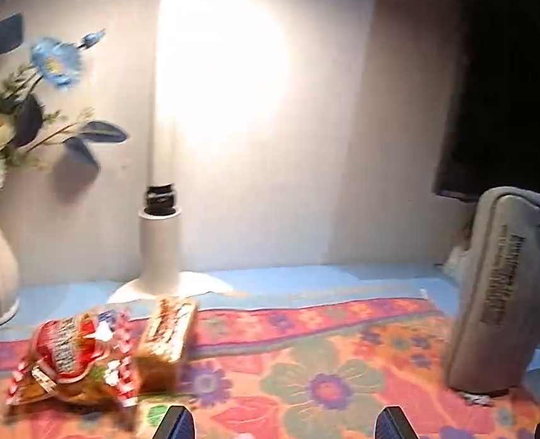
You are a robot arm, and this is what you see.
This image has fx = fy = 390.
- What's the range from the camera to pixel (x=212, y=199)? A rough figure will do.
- From the look of it, pixel (x=212, y=199) is 51 cm from the camera.
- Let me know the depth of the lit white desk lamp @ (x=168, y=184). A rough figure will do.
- Relative to the camera, the lit white desk lamp @ (x=168, y=184) sits at a depth of 42 cm.
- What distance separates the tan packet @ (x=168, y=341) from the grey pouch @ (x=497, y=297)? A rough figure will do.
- From the tan packet @ (x=168, y=341) to the grey pouch @ (x=497, y=297) it is 29 cm.
